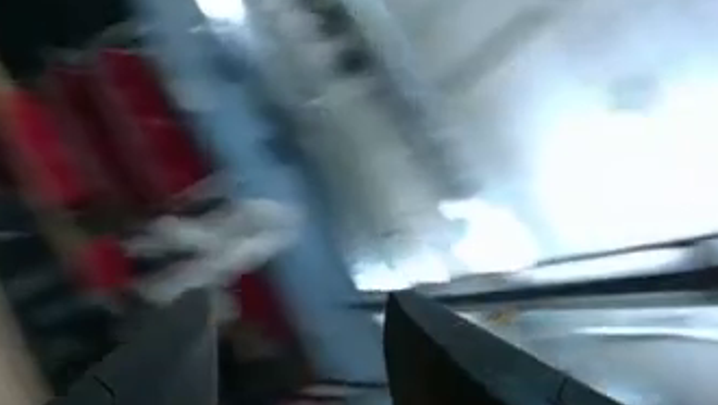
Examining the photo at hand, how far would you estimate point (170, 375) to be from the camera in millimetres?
72

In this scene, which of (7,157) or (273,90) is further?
(273,90)

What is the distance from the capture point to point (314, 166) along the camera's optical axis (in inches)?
155.03

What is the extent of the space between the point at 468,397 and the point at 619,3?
2637 mm

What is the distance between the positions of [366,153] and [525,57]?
107.8cm

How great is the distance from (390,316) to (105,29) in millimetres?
3607

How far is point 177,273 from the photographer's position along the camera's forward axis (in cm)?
243.8

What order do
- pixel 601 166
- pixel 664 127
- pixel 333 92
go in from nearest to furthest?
pixel 664 127 → pixel 601 166 → pixel 333 92

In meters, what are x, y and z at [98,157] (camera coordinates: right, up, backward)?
(-1.299, 0.223, -3.365)

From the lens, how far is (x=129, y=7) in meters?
3.432

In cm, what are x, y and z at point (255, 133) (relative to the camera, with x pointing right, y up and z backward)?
(-57.2, 37.3, -380.6)

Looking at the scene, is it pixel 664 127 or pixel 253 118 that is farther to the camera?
pixel 253 118

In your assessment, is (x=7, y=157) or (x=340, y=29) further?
(x=340, y=29)

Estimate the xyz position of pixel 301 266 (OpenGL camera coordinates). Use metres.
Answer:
(-0.332, -0.357, -3.916)

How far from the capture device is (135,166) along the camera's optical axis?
135.52 inches

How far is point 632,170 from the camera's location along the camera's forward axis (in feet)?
9.111

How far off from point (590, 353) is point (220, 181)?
1.923 meters

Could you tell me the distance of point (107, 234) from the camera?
2.691 meters

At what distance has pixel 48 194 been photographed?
8.755 ft

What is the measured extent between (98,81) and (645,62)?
7.818 feet

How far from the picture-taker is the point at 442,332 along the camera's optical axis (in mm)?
91

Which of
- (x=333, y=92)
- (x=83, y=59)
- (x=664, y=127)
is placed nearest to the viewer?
(x=664, y=127)

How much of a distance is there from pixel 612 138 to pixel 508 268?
947 millimetres
